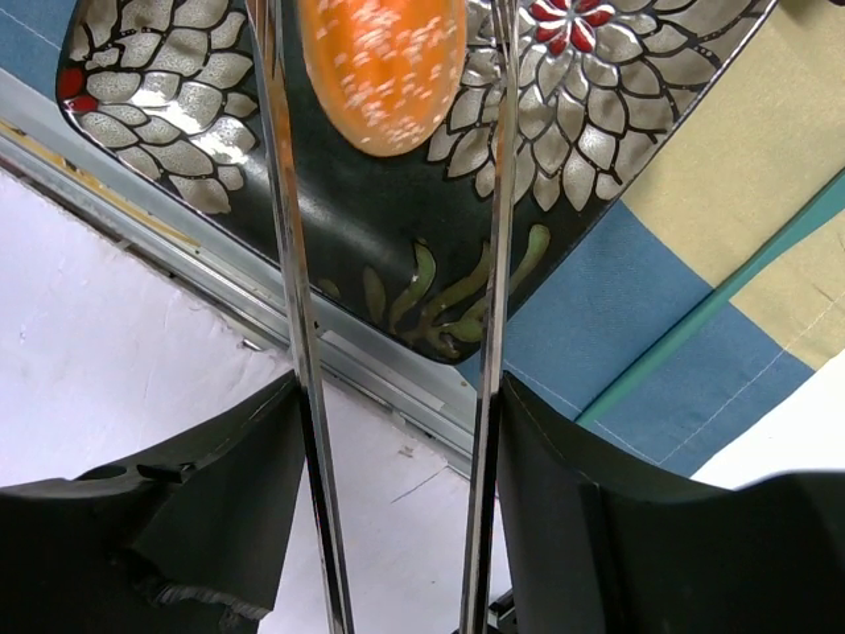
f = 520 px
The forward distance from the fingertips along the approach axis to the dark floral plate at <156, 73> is 11.3 cm.
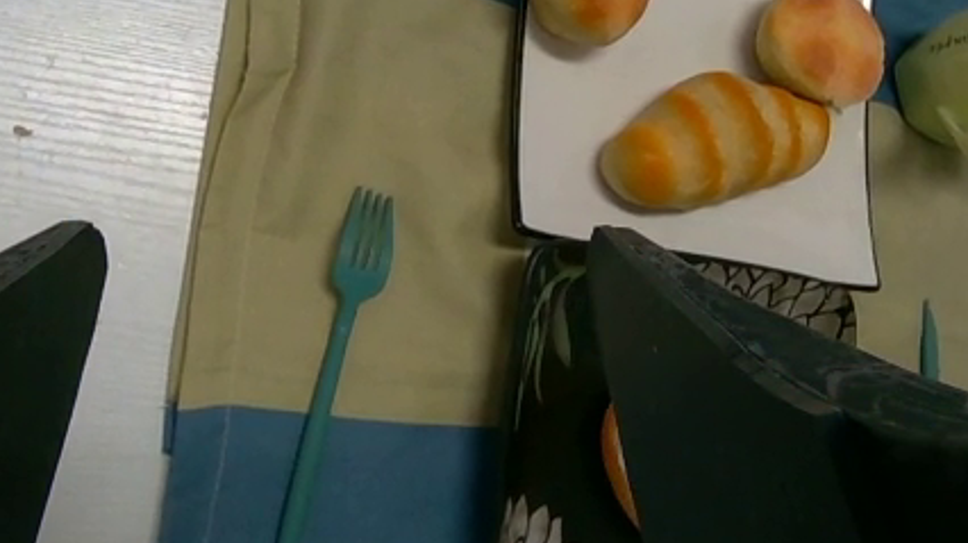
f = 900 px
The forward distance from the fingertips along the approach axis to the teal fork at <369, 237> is 13.0 cm.
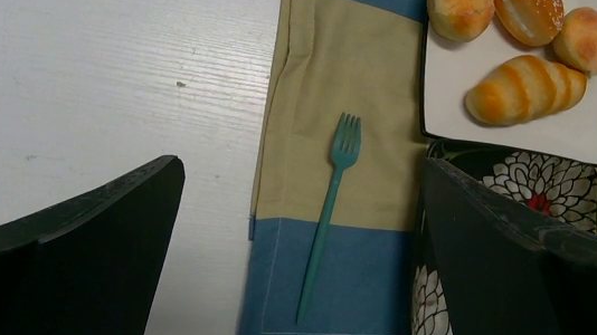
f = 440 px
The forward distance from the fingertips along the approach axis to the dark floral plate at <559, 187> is 13.7 cm.
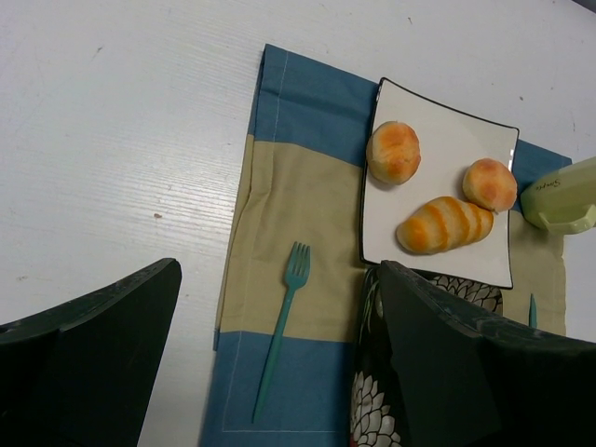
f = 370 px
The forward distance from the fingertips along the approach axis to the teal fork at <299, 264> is 12.7 cm.
